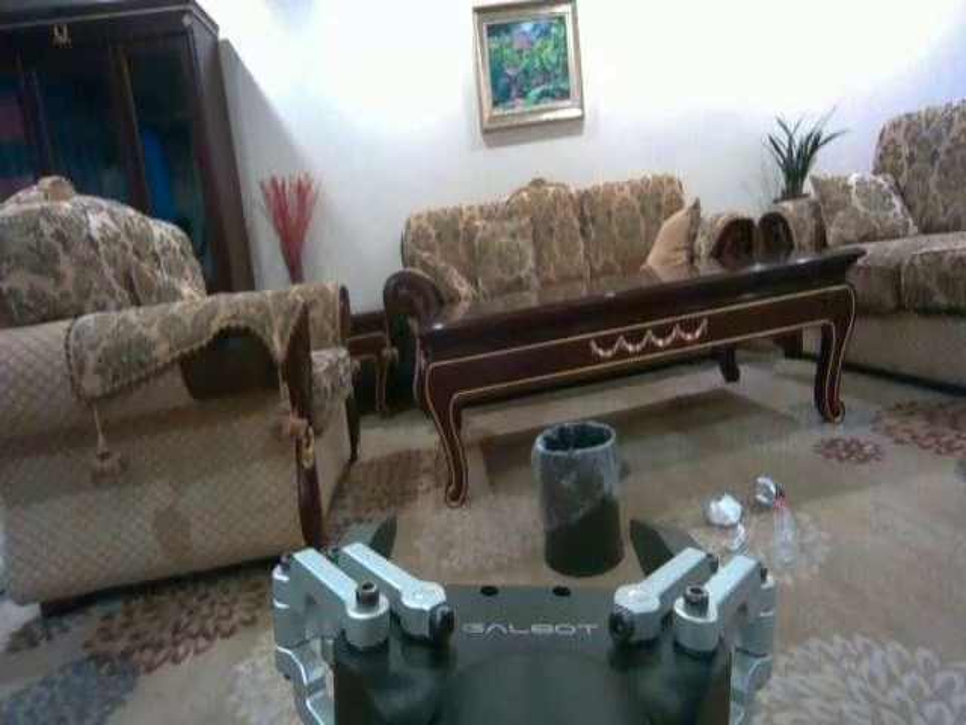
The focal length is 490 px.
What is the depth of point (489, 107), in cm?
357.9
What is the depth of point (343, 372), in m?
1.957
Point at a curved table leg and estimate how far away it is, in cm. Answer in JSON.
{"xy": [836, 331], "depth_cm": 183.8}
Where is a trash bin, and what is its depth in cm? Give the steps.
Location: (575, 453)
Opposite edges: (540, 504), (618, 493)
Size in the image = sqrt((618 - 540)**2 + (504 - 493)**2) = 79 px
Actual size ~ 20.4 cm
Distance from the camera = focal length * actual size / size in the image = 490 * 20.4 / 79 = 126.5 cm
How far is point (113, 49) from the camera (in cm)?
293.7
